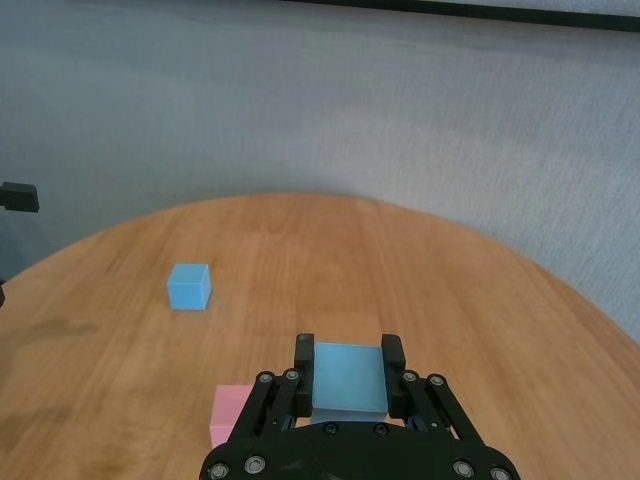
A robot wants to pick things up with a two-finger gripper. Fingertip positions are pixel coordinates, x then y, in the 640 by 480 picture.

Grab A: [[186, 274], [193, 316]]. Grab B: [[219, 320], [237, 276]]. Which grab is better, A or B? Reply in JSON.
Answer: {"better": "A", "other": "misses"}

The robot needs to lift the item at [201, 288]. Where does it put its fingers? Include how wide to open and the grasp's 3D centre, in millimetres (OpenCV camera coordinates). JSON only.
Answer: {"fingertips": [[162, 293], [219, 294]], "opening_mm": 53, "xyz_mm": [-119, 48, 365]}

